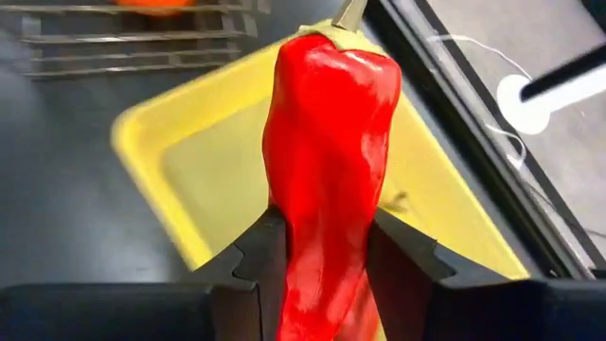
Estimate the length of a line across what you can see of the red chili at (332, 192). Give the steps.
Actual size ≈ 3.2 cm
Edge pixels: (268, 181), (377, 201)
Size in the image = √((377 − 268)² + (201 − 181)²) = 111 px
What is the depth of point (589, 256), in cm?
136.9
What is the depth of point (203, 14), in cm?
28.1
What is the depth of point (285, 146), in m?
0.085
